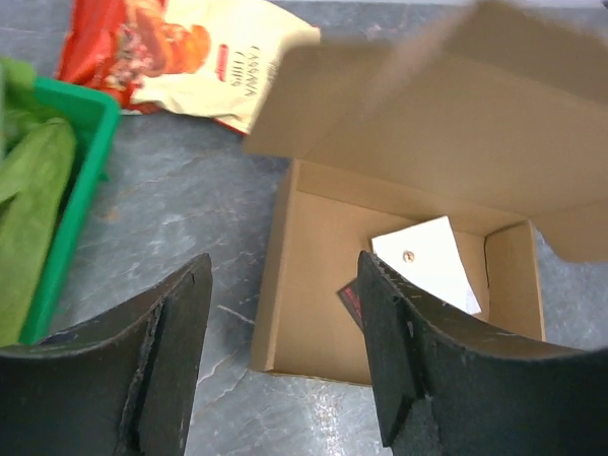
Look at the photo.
### If a pan meant to centre the snack bag near (153, 44) went the wrong way, which edge of the view would the snack bag near (153, 44) drift toward, right or left?
left

### If the brown corrugated cardboard box near (473, 123) were pushed to the left in the image, would it end up nearer the photo's centre?
yes

